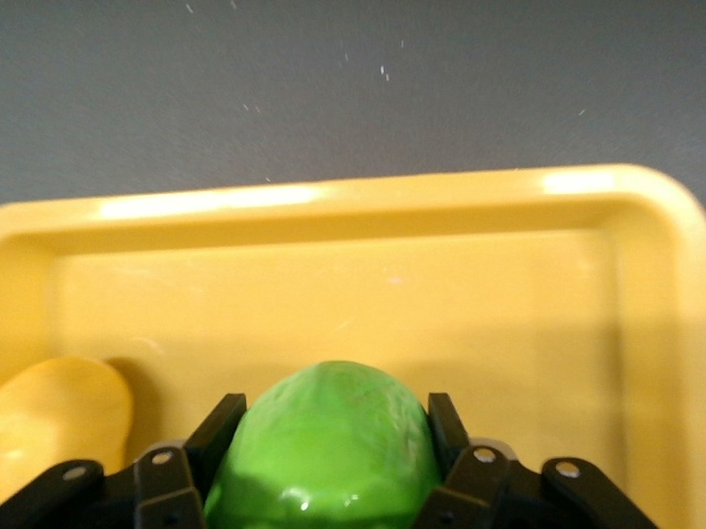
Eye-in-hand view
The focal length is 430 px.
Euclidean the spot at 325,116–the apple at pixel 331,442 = 0.155 metres
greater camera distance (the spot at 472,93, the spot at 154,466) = The spot at 472,93
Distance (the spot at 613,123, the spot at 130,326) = 0.258 metres
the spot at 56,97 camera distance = 0.224 metres
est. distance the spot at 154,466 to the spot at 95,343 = 0.140 metres
